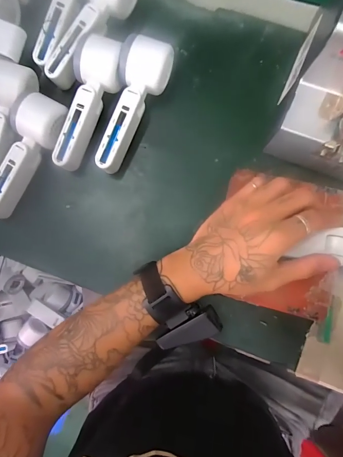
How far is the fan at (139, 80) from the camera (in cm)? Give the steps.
Opposite edges: (148, 37), (115, 173)
Actual span: about 16.9 cm
Apparent span = sqrt((148 - 115)^2 + (173 - 37)^2) = 140 px
Focal length: about 300 px
Distance = focal length * actual span / apparent span = 300 * 16.9 / 140 = 36.2 cm
